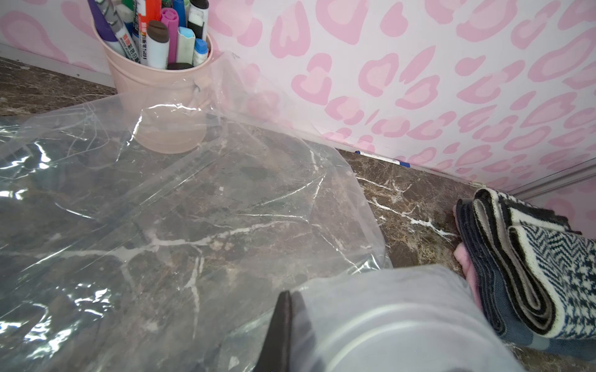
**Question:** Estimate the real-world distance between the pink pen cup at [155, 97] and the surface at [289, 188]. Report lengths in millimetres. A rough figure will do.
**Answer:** The distance is about 191 mm.

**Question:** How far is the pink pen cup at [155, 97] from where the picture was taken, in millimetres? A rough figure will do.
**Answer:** 191 mm from the camera.

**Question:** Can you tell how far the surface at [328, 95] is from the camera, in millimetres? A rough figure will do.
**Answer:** Looks like 345 mm.

